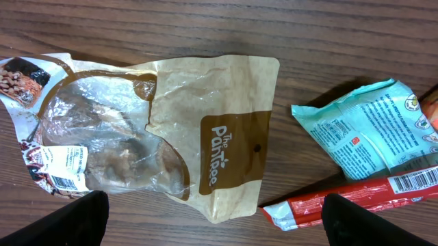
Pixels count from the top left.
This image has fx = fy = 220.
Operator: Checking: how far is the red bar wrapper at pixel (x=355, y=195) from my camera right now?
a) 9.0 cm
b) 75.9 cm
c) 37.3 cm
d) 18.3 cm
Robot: d) 18.3 cm
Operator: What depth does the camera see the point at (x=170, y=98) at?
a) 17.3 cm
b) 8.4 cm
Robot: a) 17.3 cm
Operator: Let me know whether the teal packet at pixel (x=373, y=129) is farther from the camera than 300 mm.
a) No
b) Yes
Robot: a) No
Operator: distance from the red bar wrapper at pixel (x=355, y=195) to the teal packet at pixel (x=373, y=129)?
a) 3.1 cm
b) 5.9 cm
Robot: b) 5.9 cm
